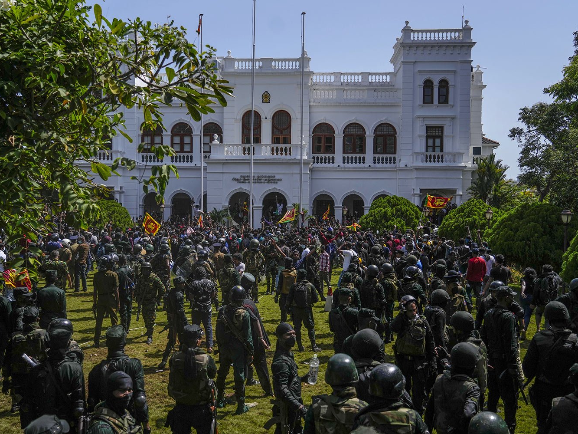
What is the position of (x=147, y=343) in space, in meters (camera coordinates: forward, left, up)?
(10.79, 2.82, -2.51)

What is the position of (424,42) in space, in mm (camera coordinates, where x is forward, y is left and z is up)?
(33193, -8248, 10611)

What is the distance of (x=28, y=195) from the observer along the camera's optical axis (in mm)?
4503

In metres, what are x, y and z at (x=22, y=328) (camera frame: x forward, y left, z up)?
(7.13, 3.52, -1.47)

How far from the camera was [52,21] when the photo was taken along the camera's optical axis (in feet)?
15.0

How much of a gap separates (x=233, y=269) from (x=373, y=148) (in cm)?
2566

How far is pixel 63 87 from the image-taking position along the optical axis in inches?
174

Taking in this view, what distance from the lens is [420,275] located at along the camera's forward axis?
10.0m

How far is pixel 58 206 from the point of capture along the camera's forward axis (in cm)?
538

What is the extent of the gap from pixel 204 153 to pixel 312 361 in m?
29.8

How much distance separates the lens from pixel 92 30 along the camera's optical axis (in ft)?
16.2

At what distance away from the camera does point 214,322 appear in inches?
497

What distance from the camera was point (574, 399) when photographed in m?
4.47

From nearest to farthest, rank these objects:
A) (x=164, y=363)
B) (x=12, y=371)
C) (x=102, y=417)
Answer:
(x=102, y=417), (x=12, y=371), (x=164, y=363)

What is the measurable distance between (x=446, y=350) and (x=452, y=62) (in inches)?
1175

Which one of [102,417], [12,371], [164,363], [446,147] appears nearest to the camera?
[102,417]

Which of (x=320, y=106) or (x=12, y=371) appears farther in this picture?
(x=320, y=106)

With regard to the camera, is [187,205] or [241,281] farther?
[187,205]

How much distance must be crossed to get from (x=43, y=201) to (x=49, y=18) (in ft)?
5.47

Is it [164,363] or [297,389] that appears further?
[164,363]

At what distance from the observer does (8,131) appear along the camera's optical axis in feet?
15.5

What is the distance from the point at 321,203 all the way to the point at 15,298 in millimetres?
27181

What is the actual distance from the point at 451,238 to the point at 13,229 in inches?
729
